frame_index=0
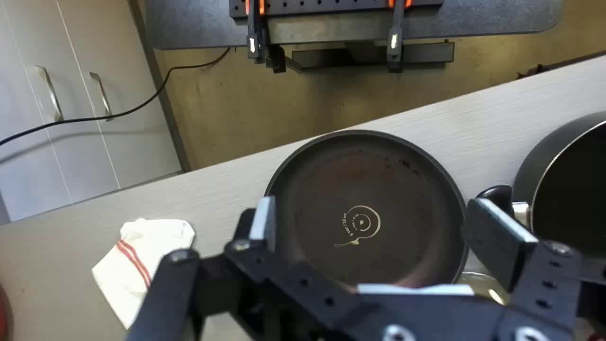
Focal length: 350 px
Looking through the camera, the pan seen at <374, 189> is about 56.1 cm away.
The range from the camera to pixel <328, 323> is 7.8 cm.
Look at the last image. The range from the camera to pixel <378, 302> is 8.7 cm.
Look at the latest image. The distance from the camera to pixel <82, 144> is 110.4 cm.
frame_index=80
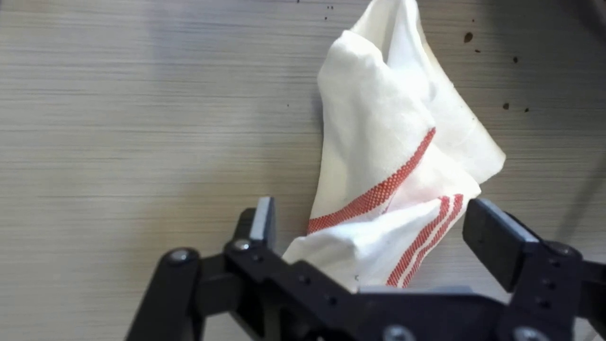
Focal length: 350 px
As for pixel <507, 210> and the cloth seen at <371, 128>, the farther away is pixel <507, 210>.
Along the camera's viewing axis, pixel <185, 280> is 9.5 cm out.
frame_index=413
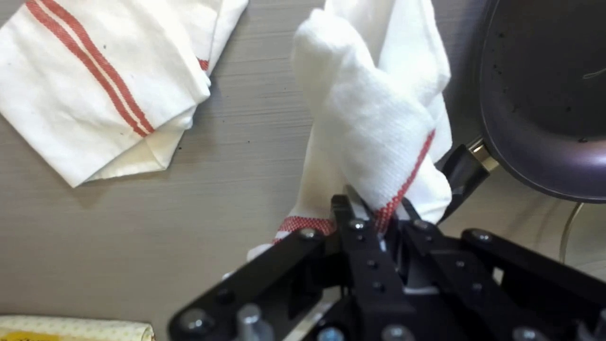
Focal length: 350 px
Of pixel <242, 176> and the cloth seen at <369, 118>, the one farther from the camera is pixel <242, 176>.
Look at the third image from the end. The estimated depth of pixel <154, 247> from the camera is 66.6 cm.
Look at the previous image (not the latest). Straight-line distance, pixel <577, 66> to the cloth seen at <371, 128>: 16.6 cm.
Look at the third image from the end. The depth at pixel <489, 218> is 14.3 cm.
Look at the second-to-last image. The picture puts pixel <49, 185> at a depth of 22.7 cm.
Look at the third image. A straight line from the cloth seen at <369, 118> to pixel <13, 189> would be 43.6 cm long.
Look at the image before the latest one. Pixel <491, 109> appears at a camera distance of 23.4 cm.
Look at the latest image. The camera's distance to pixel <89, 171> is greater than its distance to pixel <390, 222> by 21.1 cm.
